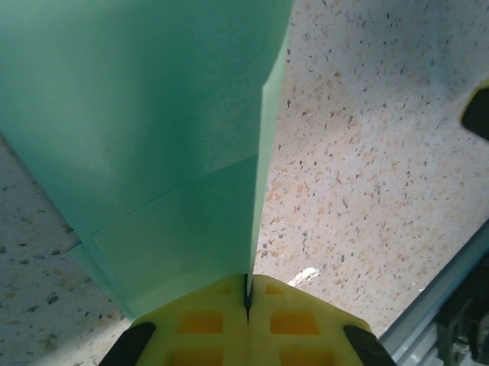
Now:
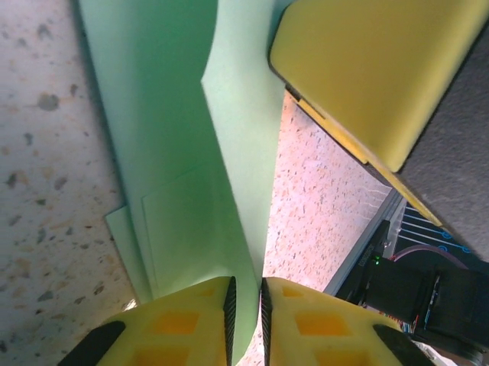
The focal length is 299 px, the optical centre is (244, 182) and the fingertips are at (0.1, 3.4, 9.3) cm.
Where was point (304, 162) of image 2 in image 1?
[328, 149]
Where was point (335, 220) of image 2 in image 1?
[414, 212]
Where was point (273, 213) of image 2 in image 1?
[288, 212]
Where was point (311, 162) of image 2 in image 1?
[342, 147]
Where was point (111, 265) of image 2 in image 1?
[62, 277]
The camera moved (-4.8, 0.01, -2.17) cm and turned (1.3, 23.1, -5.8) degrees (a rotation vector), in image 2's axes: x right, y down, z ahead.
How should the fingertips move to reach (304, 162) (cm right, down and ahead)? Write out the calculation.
Same point in image 1: (328, 149)
Lens distortion: small
Without the rotation = (328, 149) rotated by (-1.3, -23.1, 5.8) degrees = (208, 159)
Shift in x = 208 − 304 = -96 px
Pixels from centre = 208 − 244 = -36 px
Depth = (focal length × move right − pixels from centre × move ahead) / shift = (299 × (-4.8) − (-36) × (-2.17)) / (-96) = (-1435.2 − 78.12) / (-96) = -1513.32 / (-96) = 15.8 cm
Right of the camera = (x − centre x) × depth / focal length = (304 − 244) × 15.8 / 299 = 3.2 cm
Down from the camera = (y − centre y) × depth / focal length = (162 − 182) × 15.8 / 299 = -1.1 cm
Offset = (right, down, depth) − fingertips = (3.2, -1.1, 15.8) − (0.1, 3.4, 9.3) = (3.1, -4.5, 6.5) cm
Between the fingers? no
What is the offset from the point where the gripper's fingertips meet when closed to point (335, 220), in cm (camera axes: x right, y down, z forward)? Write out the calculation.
Same point in image 1: (414, 212)
Lens distortion: small
Without the rotation = (414, 212) rotated by (-1.3, -23.1, 5.8) degrees = (275, 224)
Shift in x = 275 − 335 = -60 px
Pixels from centre = 275 − 244 = 31 px
Depth = (focal length × move right − pixels from centre × move ahead) / shift = (299 × (-4.8) − 31 × (-2.17)) / (-60) = (-1435.2 − (-67.27)) / (-60) = -1367.93 / (-60) = 22.8 cm
Right of the camera = (x − centre x) × depth / focal length = (335 − 244) × 22.8 / 299 = 6.9 cm
Down from the camera = (y − centre y) × depth / focal length = (220 − 182) × 22.8 / 299 = 2.9 cm
Offset = (right, down, depth) − fingertips = (6.9, 2.9, 22.8) − (0.1, 3.4, 9.3) = (6.8, -0.5, 13.5) cm
Between the fingers? no
